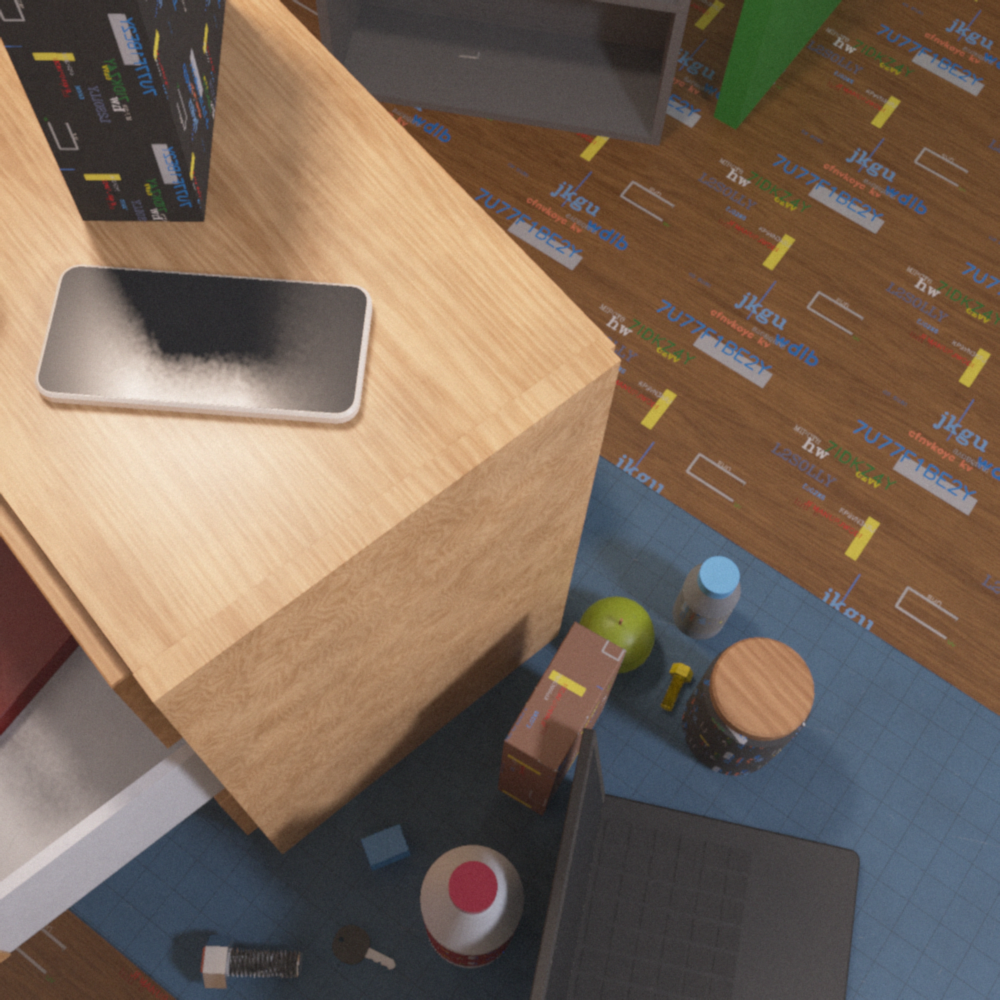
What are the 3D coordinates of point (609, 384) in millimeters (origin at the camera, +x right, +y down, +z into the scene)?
(56, -59, 659)

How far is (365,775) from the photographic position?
96.6 cm

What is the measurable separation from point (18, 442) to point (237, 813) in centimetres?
37.8

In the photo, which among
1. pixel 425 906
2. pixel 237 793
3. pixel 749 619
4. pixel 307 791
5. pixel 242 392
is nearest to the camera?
pixel 242 392

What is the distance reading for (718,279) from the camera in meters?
2.189

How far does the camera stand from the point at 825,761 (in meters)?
1.019

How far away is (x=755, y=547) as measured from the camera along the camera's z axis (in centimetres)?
199.5

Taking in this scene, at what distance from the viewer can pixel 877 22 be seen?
2.428m

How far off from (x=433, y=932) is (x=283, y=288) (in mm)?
426

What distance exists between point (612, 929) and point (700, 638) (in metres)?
0.241

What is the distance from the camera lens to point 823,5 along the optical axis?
2.337 m

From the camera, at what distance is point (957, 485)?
2047 mm

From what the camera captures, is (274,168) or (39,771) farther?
(39,771)

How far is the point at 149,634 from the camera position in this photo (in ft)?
1.901

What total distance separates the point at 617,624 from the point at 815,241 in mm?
1414

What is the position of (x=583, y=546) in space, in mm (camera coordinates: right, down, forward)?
(70, 39, 1086)

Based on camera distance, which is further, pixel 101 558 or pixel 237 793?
pixel 237 793

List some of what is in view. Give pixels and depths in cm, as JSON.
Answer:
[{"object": "phone", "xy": [206, 344], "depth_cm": 63.0}, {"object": "block", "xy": [385, 847], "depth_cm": 95.8}]
